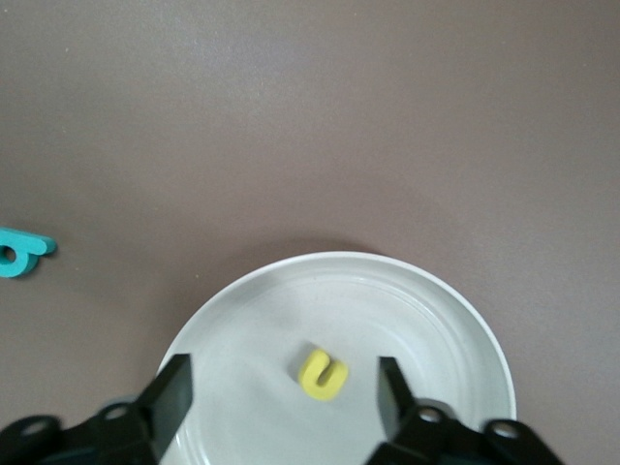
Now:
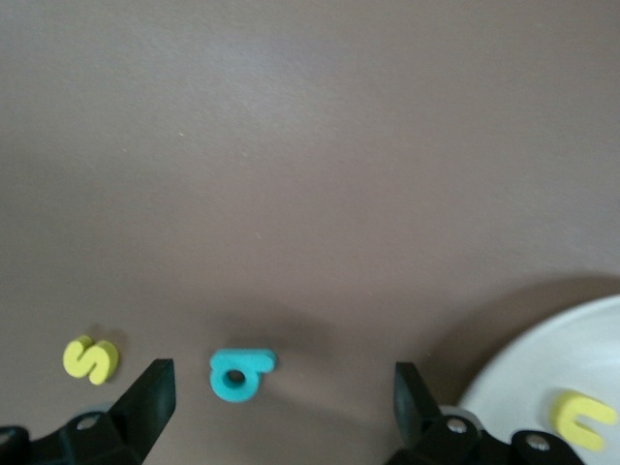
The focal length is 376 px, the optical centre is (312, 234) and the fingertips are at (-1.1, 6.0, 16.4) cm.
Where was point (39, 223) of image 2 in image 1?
out of view
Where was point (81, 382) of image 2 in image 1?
out of view
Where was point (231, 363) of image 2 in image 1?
[5, 240]
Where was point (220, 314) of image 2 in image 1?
[9, 194]
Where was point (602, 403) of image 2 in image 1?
[340, 364]
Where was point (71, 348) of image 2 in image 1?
out of view
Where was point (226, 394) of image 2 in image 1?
out of view
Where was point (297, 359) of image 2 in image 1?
[77, 253]
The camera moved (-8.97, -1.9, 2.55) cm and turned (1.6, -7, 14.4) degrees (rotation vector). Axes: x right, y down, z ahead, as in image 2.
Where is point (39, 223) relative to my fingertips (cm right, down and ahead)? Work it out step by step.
In image 1: out of view, so can't triangulate
Depth by eye ≈ 19.4 cm
Right of the camera ≈ -14.3 cm
Down from the camera ≈ -0.6 cm
Offset = (right, down, depth) − fingertips = (-14.3, -0.6, 19.4) − (-1.1, 6.0, 16.4) = (-13.2, -6.6, 3.0) cm
Between the fingers? no
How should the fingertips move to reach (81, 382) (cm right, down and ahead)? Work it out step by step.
In image 1: out of view, so can't triangulate
Depth by eye ≈ 19.9 cm
Right of the camera ≈ -12.4 cm
Down from the camera ≈ 7.9 cm
Offset = (right, down, depth) − fingertips = (-12.4, 7.9, 19.9) − (-1.1, 6.0, 16.4) = (-11.3, 1.9, 3.5) cm
Between the fingers? no
